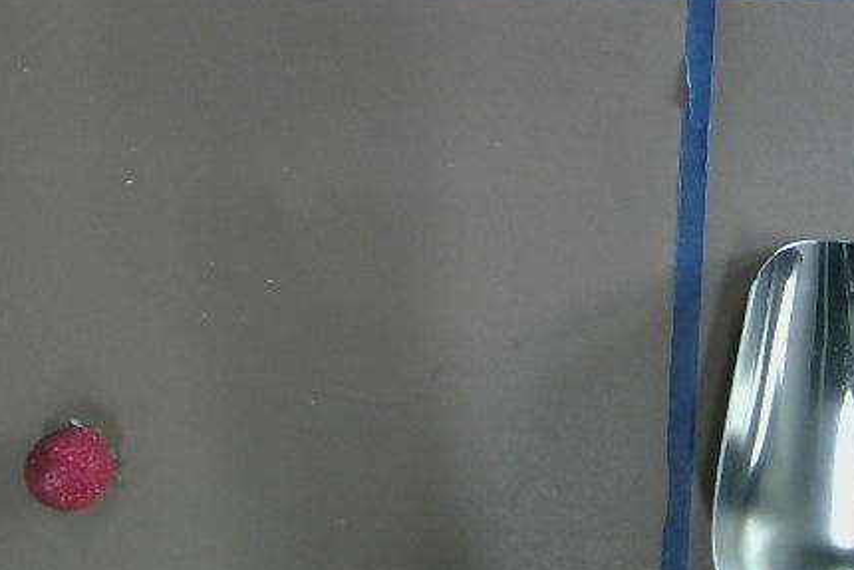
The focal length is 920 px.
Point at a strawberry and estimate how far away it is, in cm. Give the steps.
Location: (72, 465)
Edges: (48, 436), (92, 502)
Apparent size = √((92 − 48)² + (502 − 436)²) = 79 px
Physical size ≈ 3.0 cm
Depth = focal length × physical size ÷ apparent size = 920 × 3.0 ÷ 79 = 34.9 cm
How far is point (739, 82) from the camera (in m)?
0.337
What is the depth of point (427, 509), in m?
0.356
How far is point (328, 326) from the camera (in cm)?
35.5
